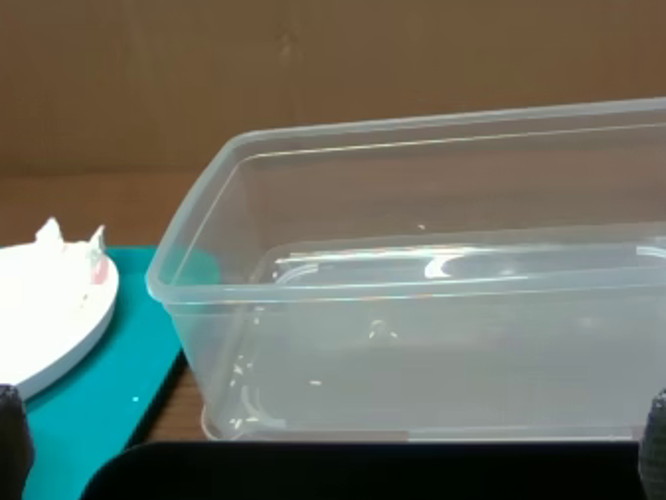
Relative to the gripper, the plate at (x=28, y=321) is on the left.
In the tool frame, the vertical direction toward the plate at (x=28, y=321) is down.
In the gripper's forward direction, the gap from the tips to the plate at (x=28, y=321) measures 28.2 cm.
